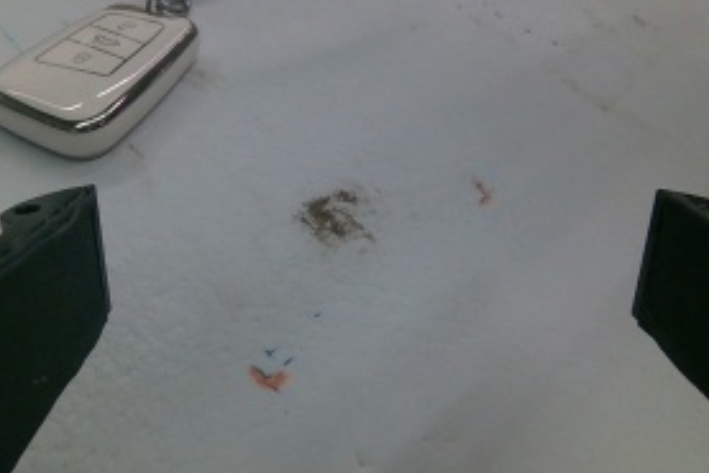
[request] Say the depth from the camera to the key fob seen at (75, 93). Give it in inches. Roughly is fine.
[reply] 6 in
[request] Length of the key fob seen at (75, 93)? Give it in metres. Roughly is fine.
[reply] 0.07 m
